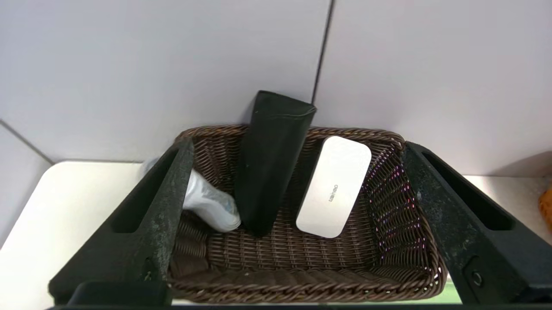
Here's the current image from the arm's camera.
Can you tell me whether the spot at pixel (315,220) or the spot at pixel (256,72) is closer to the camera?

spot at pixel (256,72)

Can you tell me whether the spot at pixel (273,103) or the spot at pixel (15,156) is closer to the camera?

spot at pixel (273,103)

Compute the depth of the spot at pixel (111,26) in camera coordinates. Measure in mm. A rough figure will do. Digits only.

253

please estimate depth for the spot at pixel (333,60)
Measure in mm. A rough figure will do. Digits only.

280

